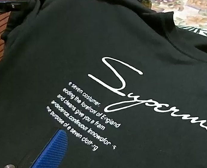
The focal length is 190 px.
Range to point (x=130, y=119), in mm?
About 183 millimetres.
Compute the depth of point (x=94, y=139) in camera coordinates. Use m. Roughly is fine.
That's 0.17 metres.
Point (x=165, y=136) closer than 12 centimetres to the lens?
No.
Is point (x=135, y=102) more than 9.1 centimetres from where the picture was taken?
Yes.
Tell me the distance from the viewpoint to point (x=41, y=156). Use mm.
It's roughly 88 millimetres from the lens.
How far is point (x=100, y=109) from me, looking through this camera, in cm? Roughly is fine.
That's 20 centimetres.
